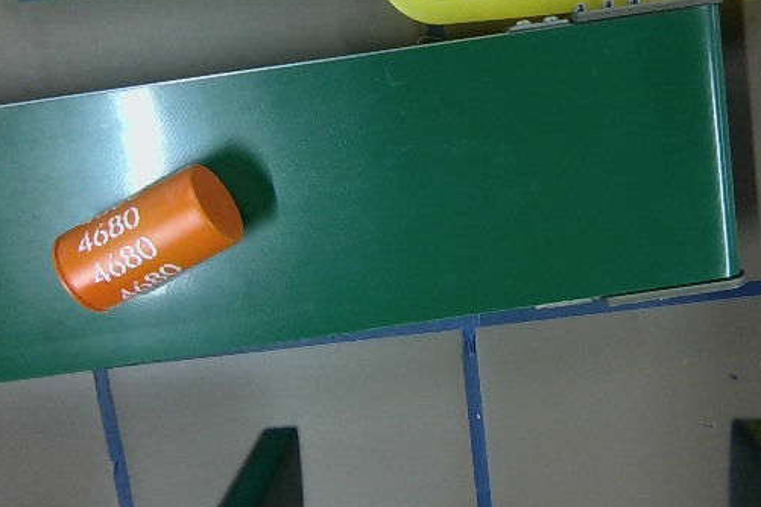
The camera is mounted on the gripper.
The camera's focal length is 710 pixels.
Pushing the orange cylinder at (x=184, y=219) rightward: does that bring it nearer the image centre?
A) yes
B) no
A) yes
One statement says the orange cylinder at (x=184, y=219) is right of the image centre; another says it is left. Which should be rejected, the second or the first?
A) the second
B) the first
B) the first
